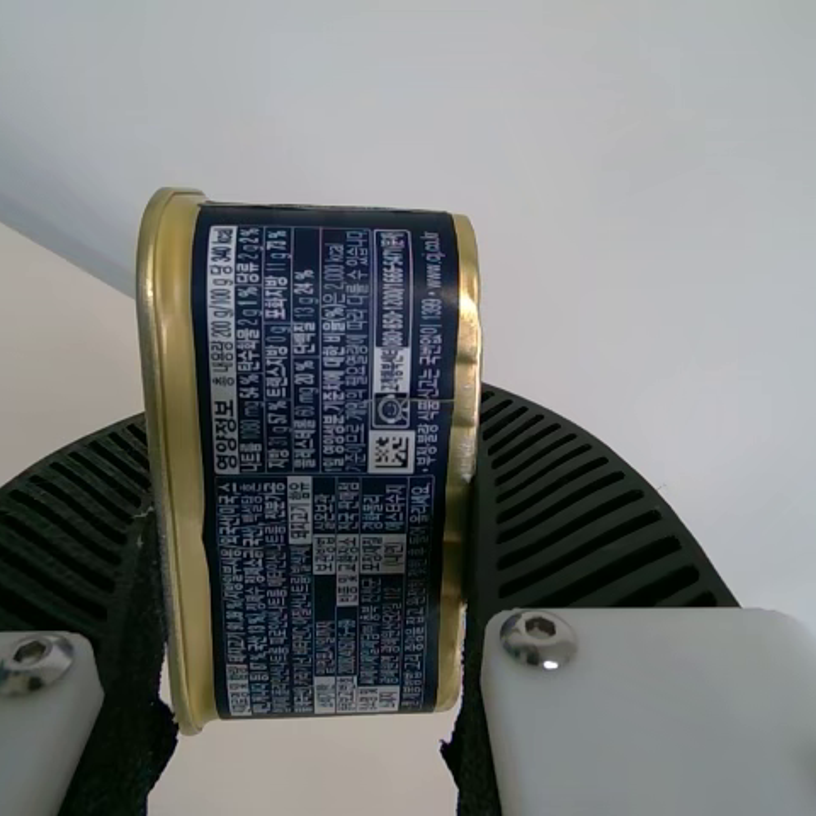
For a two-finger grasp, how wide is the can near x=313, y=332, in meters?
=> 0.048 m
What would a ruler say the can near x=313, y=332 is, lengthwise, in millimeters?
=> 81 mm
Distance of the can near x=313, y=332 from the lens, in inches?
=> 3.7 in
